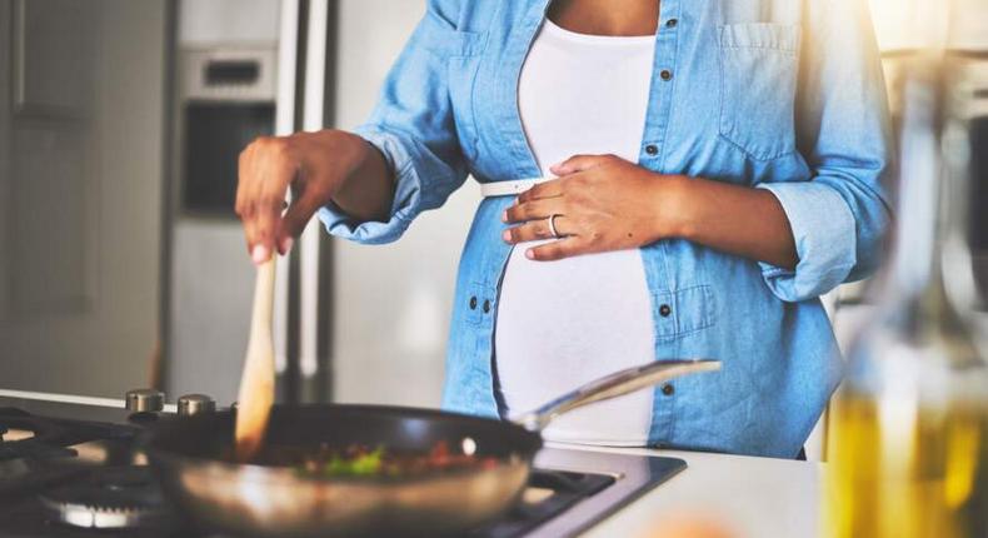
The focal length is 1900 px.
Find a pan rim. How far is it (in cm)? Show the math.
Pixel: (293, 474)
Opposite edges: (146, 452), (540, 441)
Size in pixels = √((540 − 146)² + (452 − 441)²) = 394 px
True size ≈ 26.5 cm
Depth = focal length × true size / size in pixels = 1900 × 26.5 / 394 = 127.8 cm
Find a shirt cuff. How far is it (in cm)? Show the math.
Pixel: (813, 240)
Opposite edges: (809, 298), (816, 183)
Size in pixels = √((816 − 809)² + (298 − 183)²) = 115 px
True size ≈ 11.9 cm
Depth = focal length × true size / size in pixels = 1900 × 11.9 / 115 = 196.6 cm
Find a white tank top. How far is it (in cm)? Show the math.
Pixel: (593, 287)
Opposite edges: (574, 441), (585, 35)
Size in pixels = √((585 − 574)² + (441 − 35)²) = 406 px
True size ≈ 43.8 cm
Depth = focal length × true size / size in pixels = 1900 × 43.8 / 406 = 205.0 cm
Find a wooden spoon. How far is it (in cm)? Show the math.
Pixel: (257, 372)
Opposite edges: (247, 459), (272, 257)
Size in pixels = √((272 − 247)² + (459 − 257)²) = 204 px
True size ≈ 15.1 cm
Depth = focal length × true size / size in pixels = 1900 × 15.1 / 204 = 140.6 cm
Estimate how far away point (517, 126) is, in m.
2.09
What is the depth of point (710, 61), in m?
2.04
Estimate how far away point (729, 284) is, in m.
2.02
